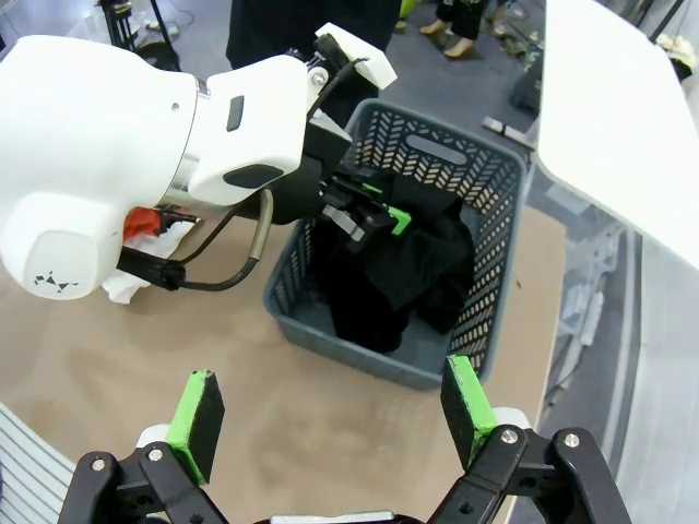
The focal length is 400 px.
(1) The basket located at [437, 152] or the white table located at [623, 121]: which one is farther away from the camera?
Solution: the white table
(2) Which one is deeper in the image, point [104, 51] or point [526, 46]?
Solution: point [526, 46]
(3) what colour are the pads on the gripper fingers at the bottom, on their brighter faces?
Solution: Bright green
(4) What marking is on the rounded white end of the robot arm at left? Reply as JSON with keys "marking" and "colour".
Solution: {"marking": "small logo made of triangles", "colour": "black"}
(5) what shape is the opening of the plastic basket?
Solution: Rectangular with rounded corners
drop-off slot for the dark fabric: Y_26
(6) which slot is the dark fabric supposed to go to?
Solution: The dark fabric should go to slot Y_26.
